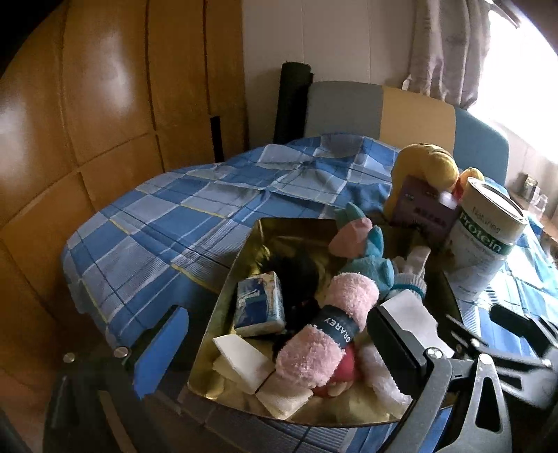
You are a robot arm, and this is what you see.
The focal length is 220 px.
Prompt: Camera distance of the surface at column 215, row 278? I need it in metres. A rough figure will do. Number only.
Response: 0.31

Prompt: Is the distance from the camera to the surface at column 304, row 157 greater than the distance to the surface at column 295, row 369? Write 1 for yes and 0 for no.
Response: 1

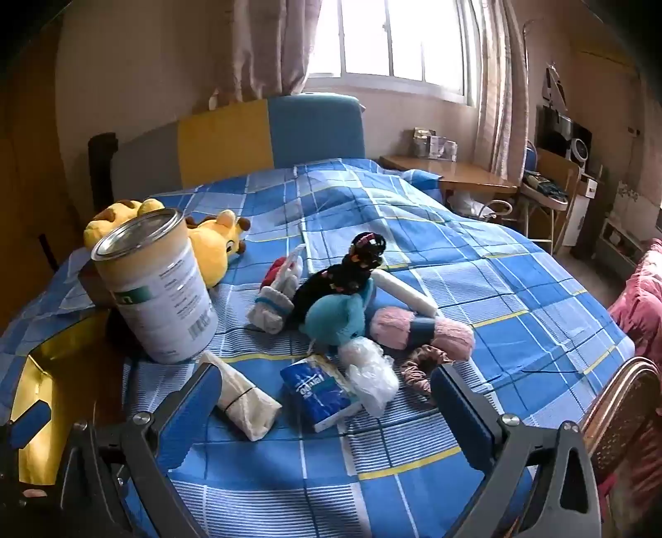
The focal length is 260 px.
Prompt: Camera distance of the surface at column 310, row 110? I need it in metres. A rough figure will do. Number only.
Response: 0.82

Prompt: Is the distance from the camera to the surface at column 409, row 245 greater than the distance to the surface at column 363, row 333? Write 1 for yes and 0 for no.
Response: 1

